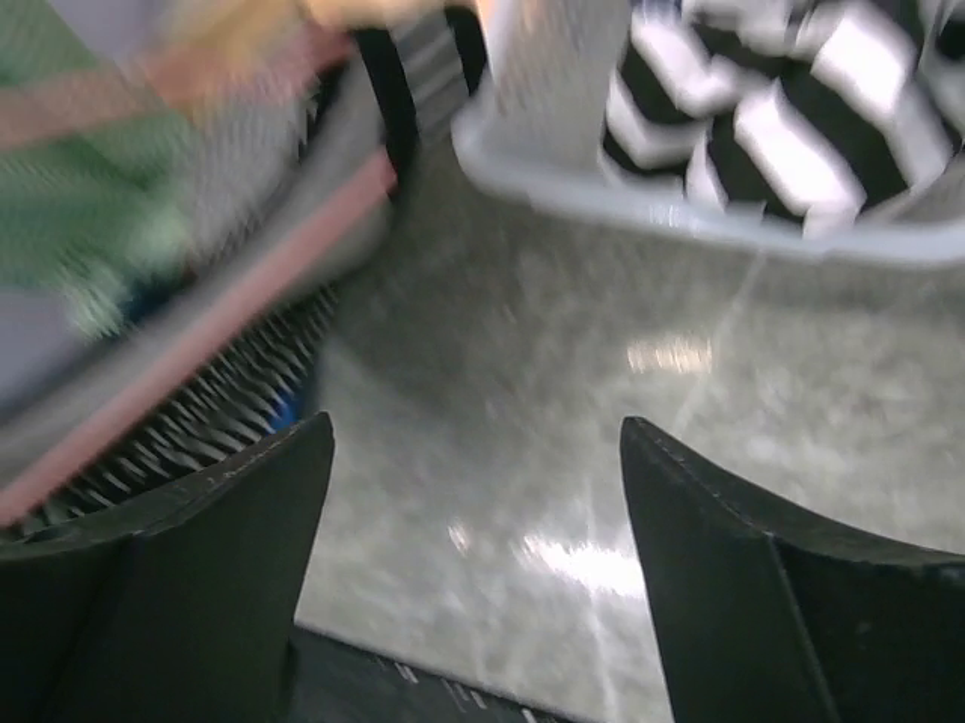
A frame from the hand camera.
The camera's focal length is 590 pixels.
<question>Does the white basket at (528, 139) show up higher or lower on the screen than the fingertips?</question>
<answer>Higher</answer>
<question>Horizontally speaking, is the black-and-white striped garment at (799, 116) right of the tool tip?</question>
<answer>Yes</answer>
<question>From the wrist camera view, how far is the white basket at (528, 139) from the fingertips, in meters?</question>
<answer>0.255 m</answer>
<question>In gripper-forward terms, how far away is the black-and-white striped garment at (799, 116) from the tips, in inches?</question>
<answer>5.0 in</answer>
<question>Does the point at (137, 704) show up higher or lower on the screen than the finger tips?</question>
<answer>Lower</answer>
